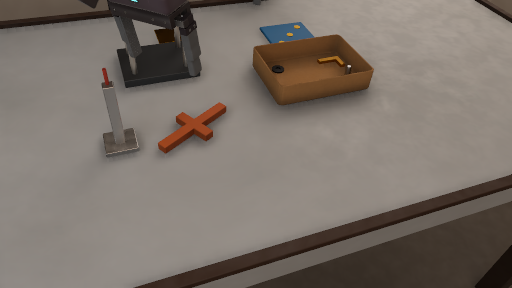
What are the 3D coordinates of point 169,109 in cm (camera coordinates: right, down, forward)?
(-17.1, -6.8, 80.9)

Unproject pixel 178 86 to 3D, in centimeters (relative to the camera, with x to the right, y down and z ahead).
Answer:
(-16.4, -12.2, 86.6)

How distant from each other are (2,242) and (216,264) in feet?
1.001

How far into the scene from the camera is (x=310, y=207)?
65.5cm

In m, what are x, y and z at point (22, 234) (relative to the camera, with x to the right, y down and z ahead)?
(-0.335, 0.130, 0.588)

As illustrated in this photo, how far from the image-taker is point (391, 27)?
111.7 centimetres

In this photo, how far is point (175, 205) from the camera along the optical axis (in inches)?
25.26

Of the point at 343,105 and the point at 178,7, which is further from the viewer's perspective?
the point at 343,105

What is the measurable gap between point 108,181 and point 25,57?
1.451ft

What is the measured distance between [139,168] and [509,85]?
84.1 centimetres

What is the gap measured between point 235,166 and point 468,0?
1.025 meters

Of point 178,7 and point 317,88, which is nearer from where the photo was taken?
point 178,7

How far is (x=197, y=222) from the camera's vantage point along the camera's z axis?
0.621 metres

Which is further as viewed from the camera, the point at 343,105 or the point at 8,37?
the point at 8,37

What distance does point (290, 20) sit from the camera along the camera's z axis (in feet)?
3.644

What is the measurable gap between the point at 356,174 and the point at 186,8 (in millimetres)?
391

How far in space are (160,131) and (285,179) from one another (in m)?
0.252

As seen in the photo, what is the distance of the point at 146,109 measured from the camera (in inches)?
31.70

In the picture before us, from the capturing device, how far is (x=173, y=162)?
27.85 inches

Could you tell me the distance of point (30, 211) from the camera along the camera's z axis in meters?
0.617

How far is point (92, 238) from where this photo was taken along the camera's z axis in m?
0.590

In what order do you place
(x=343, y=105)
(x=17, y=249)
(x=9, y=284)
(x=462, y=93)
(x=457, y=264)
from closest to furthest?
(x=9, y=284)
(x=17, y=249)
(x=343, y=105)
(x=462, y=93)
(x=457, y=264)

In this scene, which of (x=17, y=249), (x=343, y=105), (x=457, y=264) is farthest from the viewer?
(x=457, y=264)
